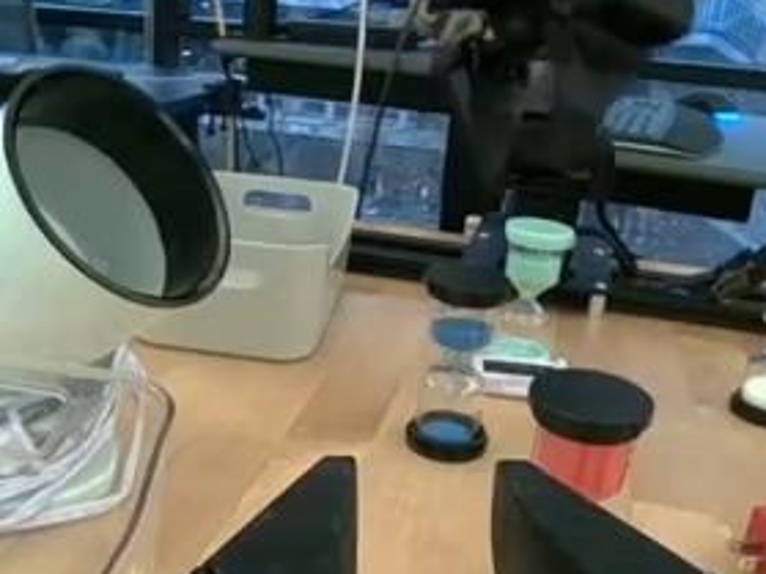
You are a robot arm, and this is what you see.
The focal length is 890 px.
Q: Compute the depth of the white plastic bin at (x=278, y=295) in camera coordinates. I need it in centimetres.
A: About 57.1 cm from the camera.
